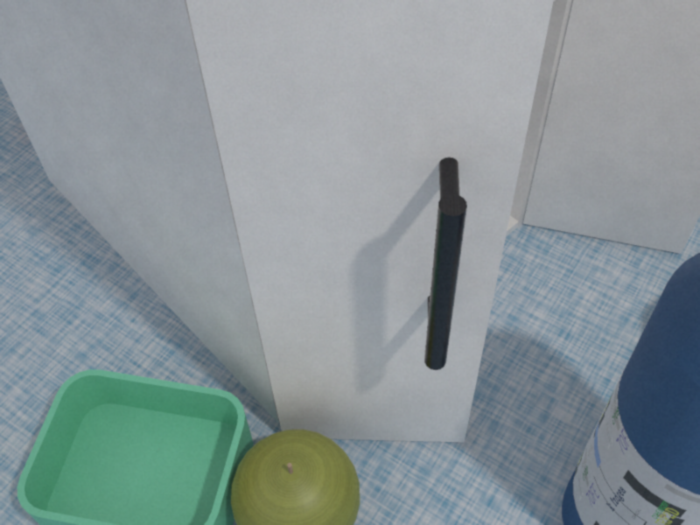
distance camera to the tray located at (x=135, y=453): 0.564 meters
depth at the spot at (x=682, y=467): 0.372 meters
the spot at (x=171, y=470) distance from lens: 0.557 meters
